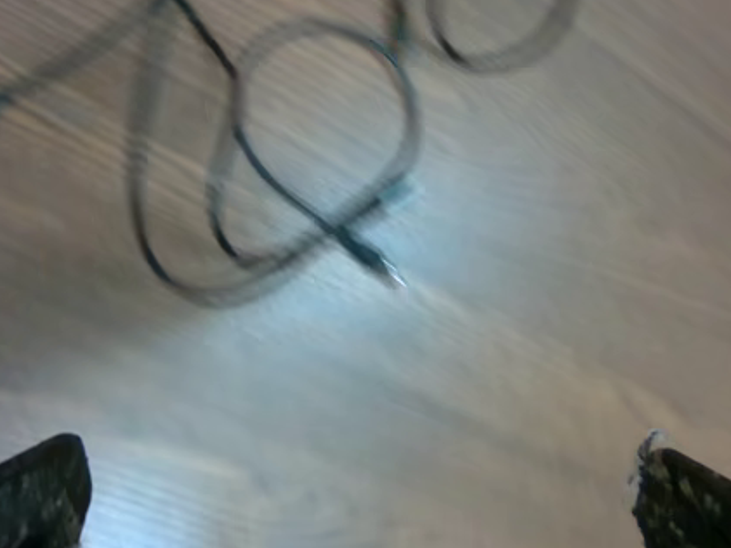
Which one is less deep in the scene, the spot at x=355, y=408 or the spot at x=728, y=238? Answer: The spot at x=355, y=408
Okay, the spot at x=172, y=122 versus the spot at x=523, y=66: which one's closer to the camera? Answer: The spot at x=172, y=122
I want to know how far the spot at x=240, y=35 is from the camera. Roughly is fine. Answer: About 34 centimetres
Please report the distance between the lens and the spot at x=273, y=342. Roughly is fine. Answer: About 36 centimetres
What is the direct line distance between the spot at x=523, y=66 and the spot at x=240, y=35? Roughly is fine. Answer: About 19 centimetres
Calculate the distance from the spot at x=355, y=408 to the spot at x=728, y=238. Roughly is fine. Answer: About 33 centimetres
